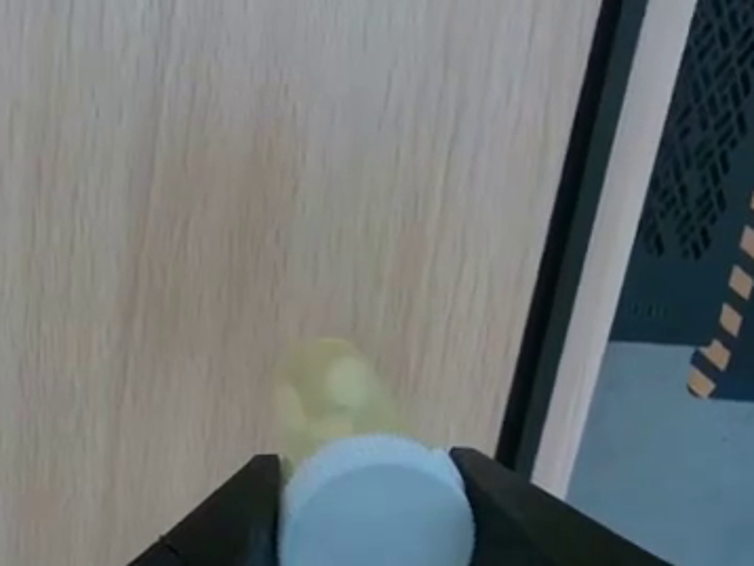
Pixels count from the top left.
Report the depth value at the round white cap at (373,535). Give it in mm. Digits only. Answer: 84
